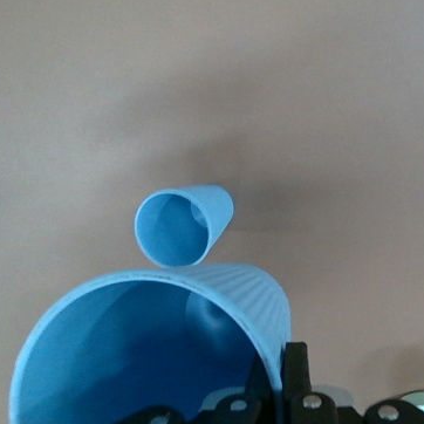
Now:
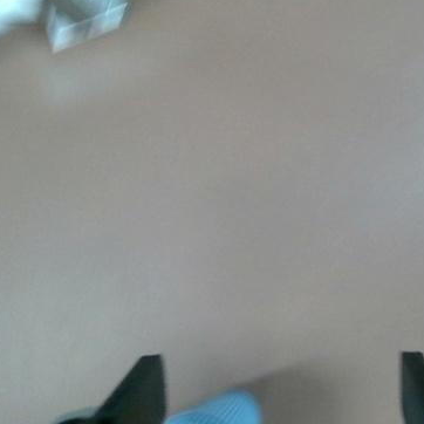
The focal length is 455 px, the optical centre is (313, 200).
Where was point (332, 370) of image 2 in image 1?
[292, 173]
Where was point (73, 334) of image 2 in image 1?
[94, 129]
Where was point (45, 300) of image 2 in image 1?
[70, 101]
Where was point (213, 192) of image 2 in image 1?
[201, 16]
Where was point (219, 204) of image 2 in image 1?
[206, 27]
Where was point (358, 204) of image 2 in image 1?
[326, 35]
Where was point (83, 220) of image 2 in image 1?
[94, 35]
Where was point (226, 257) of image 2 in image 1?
[212, 74]
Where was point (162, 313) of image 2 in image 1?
[161, 118]
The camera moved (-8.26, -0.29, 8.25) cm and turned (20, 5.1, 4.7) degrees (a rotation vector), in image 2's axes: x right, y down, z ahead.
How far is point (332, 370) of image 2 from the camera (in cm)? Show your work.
Same point in image 1: (292, 173)
Lens distortion: small
Corrected for the turn = (292, 173) rotated by (-20, -5.1, -4.7) degrees = (254, 340)
Shift in x = 254 - 332 = -78 px
Pixels from centre = 254 - 313 = -59 px
Depth = (focal length * move right - pixels from centre * move ahead) / shift = (455 * (-8.26) - (-59) * 8.25) / (-78) = (-3758.3 - (-486.75)) / (-78) = -3271.55 / (-78) = 41.9 cm
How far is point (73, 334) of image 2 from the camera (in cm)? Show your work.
Same point in image 1: (94, 129)
Lens distortion: small
Corrected for the turn = (94, 129) rotated by (-20, -5.1, -4.7) degrees = (39, 311)
Shift in x = 39 - 73 = -34 px
Pixels from centre = 39 - 313 = -274 px
Depth = (focal length * move right - pixels from centre * move ahead) / shift = (455 * (-8.26) - (-274) * 8.25) / (-34) = (-3758.3 - (-2260.5)) / (-34) = -1497.8 / (-34) = 44.1 cm
